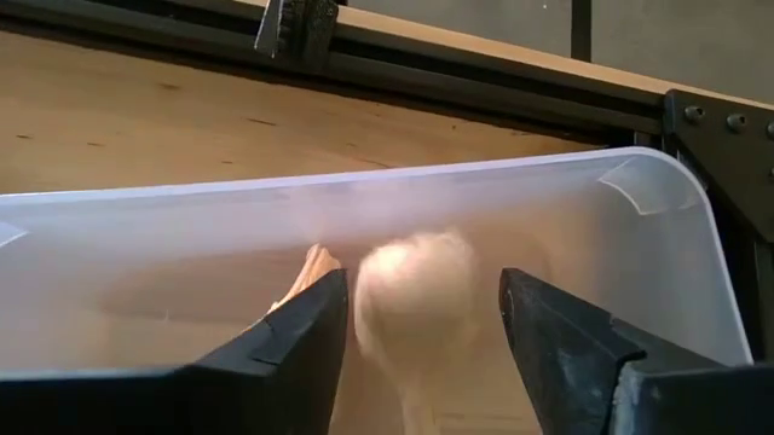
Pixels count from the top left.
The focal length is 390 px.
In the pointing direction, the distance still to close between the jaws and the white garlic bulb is 3 centimetres.
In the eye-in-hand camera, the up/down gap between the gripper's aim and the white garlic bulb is 2 centimetres down.
